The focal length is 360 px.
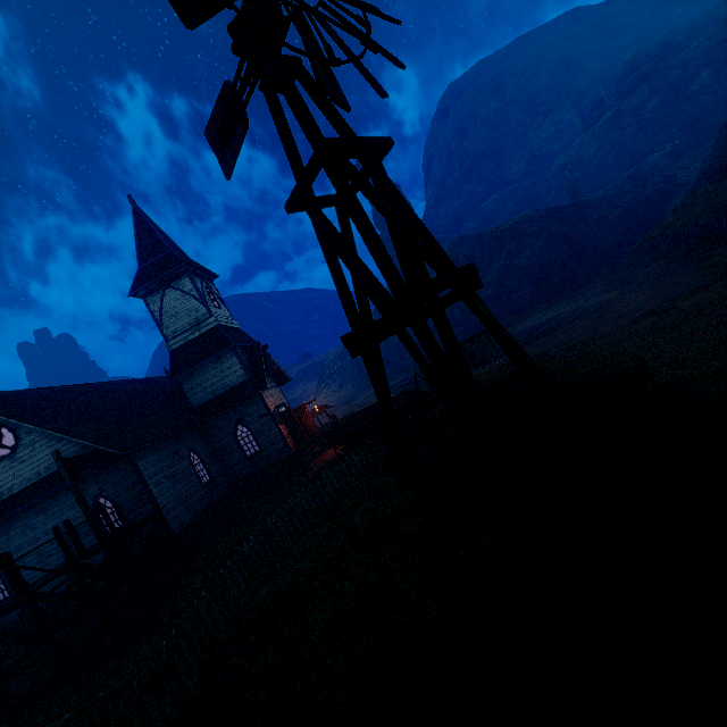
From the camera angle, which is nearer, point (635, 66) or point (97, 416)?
point (97, 416)

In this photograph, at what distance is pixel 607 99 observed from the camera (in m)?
62.5

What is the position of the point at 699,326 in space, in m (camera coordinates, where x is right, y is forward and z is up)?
(9.06, 9.81, 1.00)

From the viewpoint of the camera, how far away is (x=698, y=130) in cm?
4497

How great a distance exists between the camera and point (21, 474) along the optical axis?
15289 mm

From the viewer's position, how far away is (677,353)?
887 cm

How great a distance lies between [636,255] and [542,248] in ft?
45.2

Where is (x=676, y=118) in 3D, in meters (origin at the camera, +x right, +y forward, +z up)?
(41.41, 48.09, 32.39)

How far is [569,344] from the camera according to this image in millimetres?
15281

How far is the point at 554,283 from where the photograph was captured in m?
35.5

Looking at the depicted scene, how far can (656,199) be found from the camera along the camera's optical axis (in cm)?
3753

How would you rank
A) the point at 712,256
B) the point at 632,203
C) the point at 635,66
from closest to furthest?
1. the point at 712,256
2. the point at 632,203
3. the point at 635,66

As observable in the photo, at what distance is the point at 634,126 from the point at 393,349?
47.8 m

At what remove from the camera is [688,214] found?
22328 mm

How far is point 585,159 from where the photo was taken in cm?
6075

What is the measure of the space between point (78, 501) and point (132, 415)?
8.51m

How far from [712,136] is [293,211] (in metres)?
63.5

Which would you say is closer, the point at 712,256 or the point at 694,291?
the point at 694,291

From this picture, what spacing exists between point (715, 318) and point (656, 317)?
2956mm

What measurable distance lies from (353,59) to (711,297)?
13818 millimetres

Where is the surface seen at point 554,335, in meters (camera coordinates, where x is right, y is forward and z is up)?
(9.91, 18.81, 1.44)

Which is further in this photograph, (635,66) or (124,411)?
(635,66)

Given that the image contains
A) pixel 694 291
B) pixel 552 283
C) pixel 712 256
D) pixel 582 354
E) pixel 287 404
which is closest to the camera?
pixel 582 354
